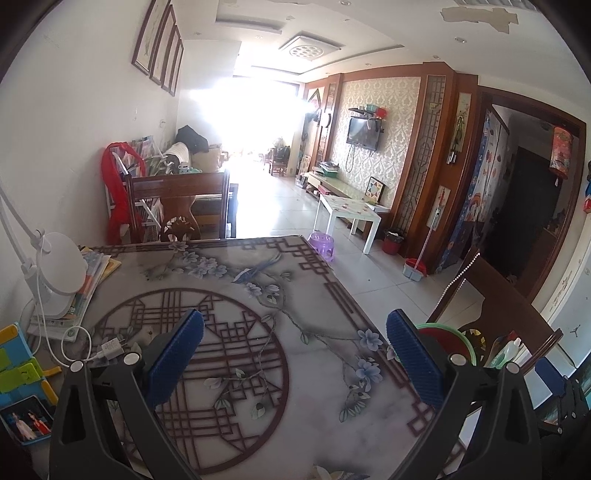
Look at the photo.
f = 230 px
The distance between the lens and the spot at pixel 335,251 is 93.8 inches.
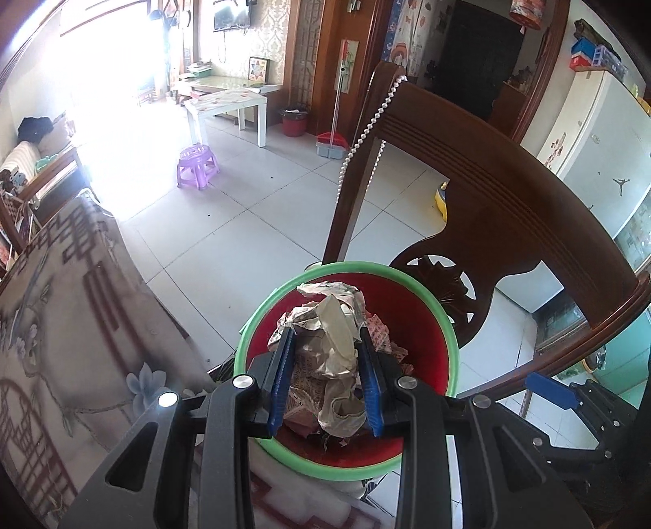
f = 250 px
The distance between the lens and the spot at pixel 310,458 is 8.0 inches.
